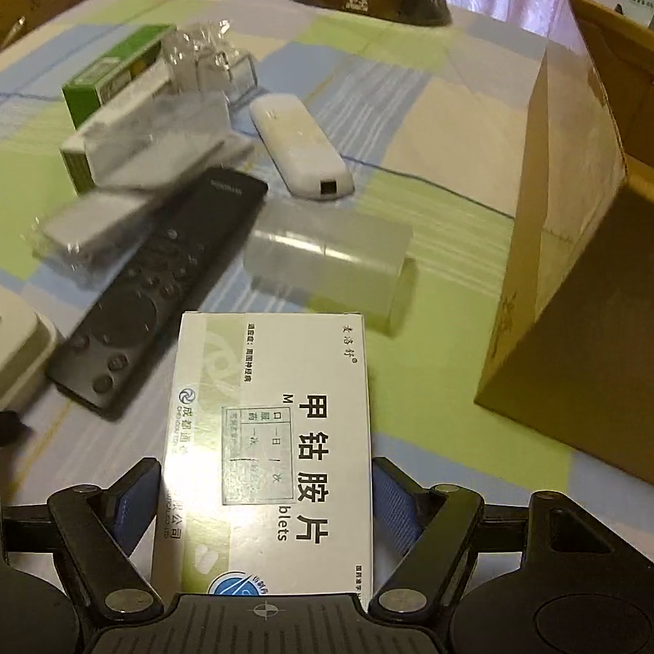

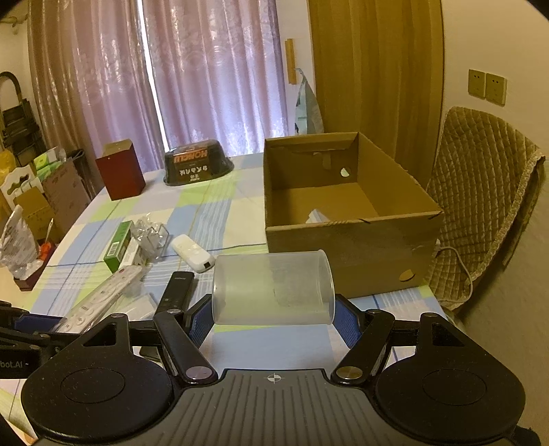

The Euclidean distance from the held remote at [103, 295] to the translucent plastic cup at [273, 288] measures 16 cm.
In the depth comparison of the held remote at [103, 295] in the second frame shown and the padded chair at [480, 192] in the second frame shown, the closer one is the held remote.
